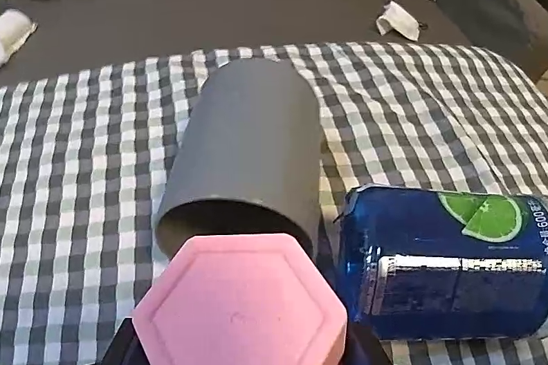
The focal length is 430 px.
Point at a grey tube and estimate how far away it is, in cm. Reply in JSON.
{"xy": [243, 171], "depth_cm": 16.4}
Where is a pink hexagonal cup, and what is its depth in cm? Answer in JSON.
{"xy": [239, 330], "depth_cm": 9.7}
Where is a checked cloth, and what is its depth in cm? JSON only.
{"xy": [1, 258], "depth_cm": 22.0}
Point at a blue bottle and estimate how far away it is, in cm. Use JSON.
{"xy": [427, 265], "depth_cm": 14.6}
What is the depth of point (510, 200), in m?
0.16
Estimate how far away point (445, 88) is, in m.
0.30
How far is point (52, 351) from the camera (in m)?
0.19
